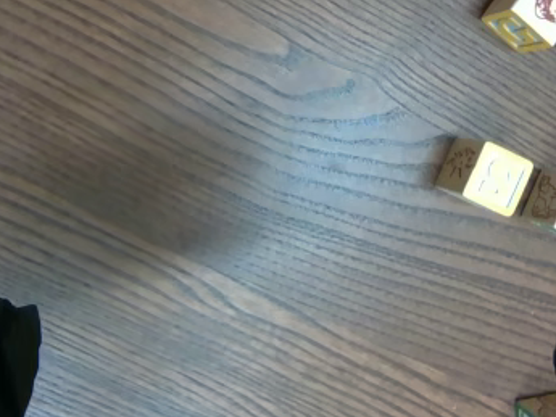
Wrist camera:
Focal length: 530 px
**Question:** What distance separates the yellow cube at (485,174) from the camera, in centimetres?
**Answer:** 26.1

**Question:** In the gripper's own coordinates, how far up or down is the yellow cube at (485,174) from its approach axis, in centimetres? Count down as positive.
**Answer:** 5.5

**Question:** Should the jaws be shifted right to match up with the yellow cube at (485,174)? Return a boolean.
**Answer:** True

